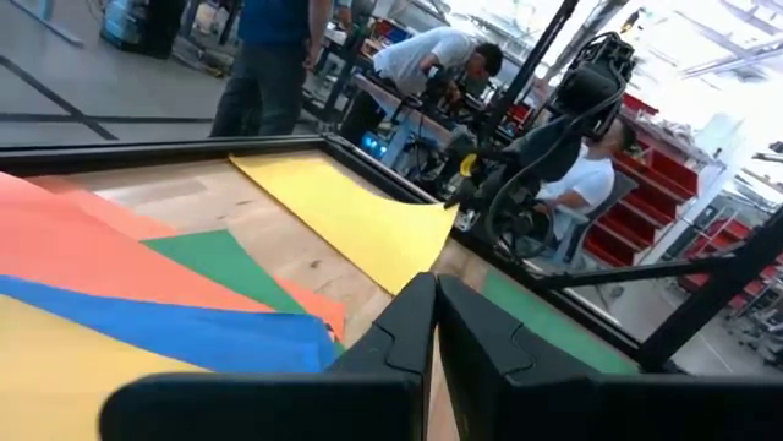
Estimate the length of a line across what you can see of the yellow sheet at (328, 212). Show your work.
True size ≈ 27.6 cm
Endpoints: (258, 184), (436, 255)
Apparent size = sqrt((436 - 258)^2 + (255 - 184)^2) = 192 px
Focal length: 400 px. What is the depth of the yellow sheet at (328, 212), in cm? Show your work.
Depth = focal length * true size / apparent size = 400 * 27.6 / 192 = 57.5 cm
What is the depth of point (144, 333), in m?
0.247
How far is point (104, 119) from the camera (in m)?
2.255
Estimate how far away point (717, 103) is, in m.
3.690
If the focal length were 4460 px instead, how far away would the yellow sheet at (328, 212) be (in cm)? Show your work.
Depth = focal length * true size / apparent size = 4460 * 27.6 / 192 = 641.1 cm
